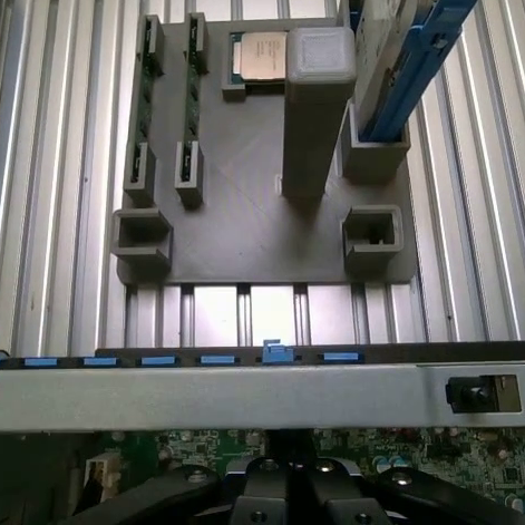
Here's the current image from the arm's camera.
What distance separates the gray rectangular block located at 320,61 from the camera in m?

0.181 meters.

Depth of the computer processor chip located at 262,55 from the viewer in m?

0.332 meters.

